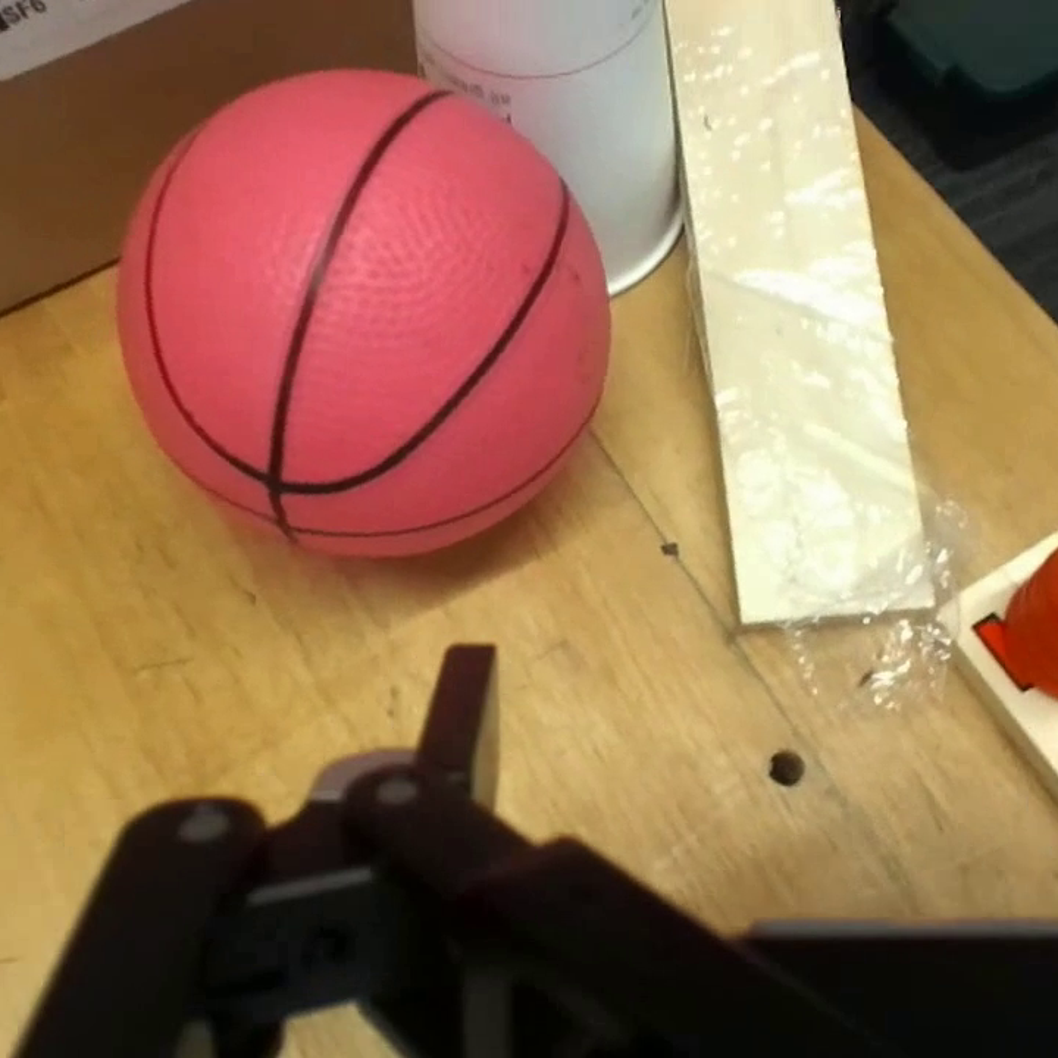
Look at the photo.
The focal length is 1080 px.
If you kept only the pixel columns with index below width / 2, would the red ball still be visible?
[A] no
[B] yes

[B] yes

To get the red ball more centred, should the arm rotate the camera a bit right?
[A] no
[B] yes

[A] no

